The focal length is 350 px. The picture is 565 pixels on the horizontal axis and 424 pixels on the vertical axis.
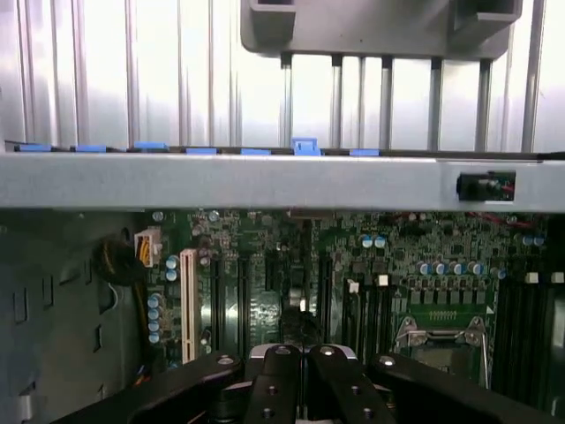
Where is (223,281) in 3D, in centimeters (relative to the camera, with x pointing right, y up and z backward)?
(-4.4, -4.9, -26.4)

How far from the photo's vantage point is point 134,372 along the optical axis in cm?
25.2

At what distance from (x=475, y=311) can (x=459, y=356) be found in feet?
0.125

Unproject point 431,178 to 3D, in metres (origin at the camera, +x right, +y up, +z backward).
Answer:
(0.048, 0.012, -0.111)

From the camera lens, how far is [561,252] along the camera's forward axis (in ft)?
0.879

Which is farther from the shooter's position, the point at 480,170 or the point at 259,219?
the point at 259,219

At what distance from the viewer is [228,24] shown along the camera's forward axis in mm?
265

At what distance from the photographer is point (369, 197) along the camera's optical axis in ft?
0.362

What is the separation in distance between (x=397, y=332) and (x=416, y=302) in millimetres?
29

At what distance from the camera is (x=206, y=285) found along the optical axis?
263 mm

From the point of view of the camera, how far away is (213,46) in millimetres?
266

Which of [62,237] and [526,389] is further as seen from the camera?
[526,389]

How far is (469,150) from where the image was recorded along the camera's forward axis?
0.919 ft

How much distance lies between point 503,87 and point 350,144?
133 millimetres

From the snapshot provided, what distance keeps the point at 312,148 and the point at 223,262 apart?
14.7 cm

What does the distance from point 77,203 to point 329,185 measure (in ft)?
0.259

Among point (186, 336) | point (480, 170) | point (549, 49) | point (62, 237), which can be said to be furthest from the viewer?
point (549, 49)

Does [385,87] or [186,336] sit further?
[385,87]

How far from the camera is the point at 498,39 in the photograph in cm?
26.8

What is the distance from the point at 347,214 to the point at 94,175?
0.190 metres

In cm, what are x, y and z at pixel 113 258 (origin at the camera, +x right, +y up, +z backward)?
(-9.9, -2.5, -20.3)

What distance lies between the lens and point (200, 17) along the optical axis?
26.3 centimetres

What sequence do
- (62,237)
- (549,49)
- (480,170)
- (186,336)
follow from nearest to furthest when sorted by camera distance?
1. (480,170)
2. (62,237)
3. (186,336)
4. (549,49)
